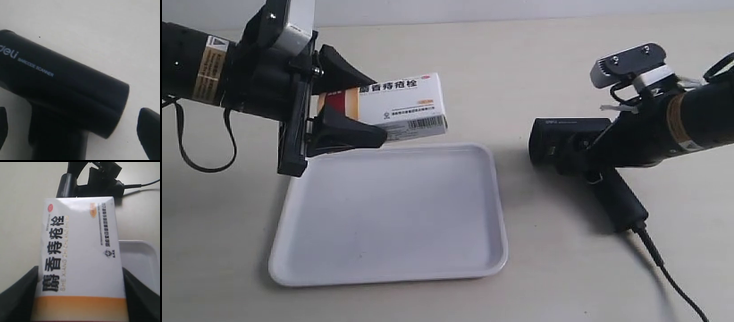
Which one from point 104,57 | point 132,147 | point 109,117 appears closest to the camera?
point 109,117

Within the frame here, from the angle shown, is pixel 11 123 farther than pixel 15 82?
Yes

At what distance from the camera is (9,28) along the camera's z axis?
0.202 m

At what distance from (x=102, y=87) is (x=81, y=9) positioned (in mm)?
138

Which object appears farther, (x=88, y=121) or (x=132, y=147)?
(x=132, y=147)

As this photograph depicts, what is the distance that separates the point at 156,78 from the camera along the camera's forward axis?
176 mm

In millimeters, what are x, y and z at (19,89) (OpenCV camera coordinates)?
(-39, 6, 104)

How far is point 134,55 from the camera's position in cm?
18.4

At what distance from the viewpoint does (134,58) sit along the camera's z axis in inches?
7.20

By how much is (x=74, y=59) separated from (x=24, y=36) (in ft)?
0.226

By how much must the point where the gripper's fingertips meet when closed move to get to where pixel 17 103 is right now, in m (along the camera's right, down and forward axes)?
(-0.060, -0.002, 0.053)

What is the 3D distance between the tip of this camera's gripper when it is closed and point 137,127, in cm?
4.9

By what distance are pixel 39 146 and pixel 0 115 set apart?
0.033m

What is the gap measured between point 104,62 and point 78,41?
40mm

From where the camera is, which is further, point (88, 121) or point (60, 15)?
point (60, 15)

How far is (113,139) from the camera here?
162 millimetres

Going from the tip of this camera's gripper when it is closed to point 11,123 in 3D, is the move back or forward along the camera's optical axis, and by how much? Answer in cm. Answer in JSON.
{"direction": "forward", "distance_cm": 4.8}

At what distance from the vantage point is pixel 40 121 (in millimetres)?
112

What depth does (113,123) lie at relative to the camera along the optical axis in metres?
0.099

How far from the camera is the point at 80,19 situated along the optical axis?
0.659 feet

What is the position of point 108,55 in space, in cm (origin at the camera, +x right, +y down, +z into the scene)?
(3.2, -2.7, 18.5)

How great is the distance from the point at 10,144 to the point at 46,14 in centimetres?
15.6

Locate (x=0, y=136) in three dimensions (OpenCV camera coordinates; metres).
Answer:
(-0.052, 0.037, 0.108)

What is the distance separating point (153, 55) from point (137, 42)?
23mm

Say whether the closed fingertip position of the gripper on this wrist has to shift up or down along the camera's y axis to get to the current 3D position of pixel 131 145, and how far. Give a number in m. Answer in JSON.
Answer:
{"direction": "down", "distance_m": 0.034}

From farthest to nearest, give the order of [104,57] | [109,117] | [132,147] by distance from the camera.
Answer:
[104,57] → [132,147] → [109,117]

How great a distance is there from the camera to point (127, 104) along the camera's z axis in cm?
17.0
